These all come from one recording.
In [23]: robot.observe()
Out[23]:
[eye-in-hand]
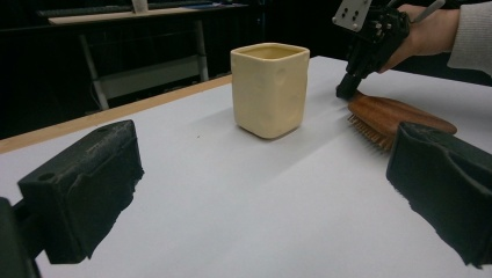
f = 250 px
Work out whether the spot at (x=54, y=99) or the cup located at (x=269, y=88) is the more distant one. The spot at (x=54, y=99) is the farther one.
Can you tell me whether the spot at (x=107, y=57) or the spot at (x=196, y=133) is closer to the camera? Looks like the spot at (x=196, y=133).
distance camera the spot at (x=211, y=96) That's 0.495 meters.
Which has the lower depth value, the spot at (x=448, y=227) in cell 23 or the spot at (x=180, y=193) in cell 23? It's the spot at (x=448, y=227) in cell 23.
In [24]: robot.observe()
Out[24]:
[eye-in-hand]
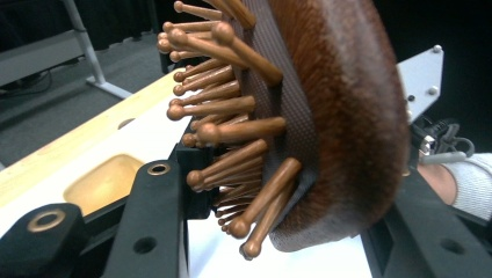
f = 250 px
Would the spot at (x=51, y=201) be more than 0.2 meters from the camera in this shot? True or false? true
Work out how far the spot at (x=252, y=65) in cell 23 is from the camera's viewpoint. It's roughly 0.299 meters from the lens.
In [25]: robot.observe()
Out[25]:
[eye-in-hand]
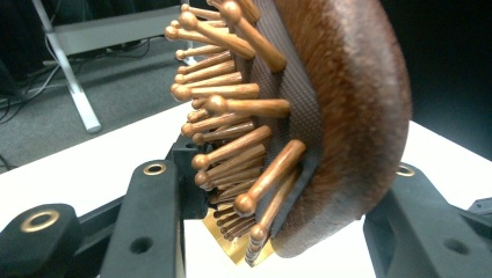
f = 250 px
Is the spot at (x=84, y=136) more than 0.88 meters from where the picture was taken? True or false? true
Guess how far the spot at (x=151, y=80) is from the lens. Approximately 1.645 meters.
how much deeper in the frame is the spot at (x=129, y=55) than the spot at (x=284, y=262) By about 1.580 meters.
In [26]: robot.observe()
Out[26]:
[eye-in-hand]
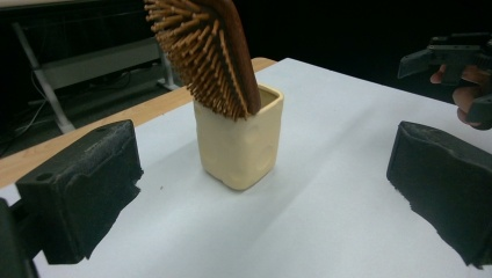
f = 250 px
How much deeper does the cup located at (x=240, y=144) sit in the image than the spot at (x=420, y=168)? Estimated 0.190 meters.
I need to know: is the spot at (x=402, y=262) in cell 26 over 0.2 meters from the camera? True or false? true
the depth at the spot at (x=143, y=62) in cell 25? Depth: 1.813 meters.
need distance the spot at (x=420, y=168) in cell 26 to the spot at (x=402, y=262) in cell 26 It's about 0.234 meters.
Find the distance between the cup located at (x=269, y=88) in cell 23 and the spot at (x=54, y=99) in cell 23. roughly 1.520 meters
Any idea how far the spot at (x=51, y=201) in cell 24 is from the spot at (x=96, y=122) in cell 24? Best guess: 0.196 meters.
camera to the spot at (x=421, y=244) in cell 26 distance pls Roughly 0.263 meters from the viewpoint.
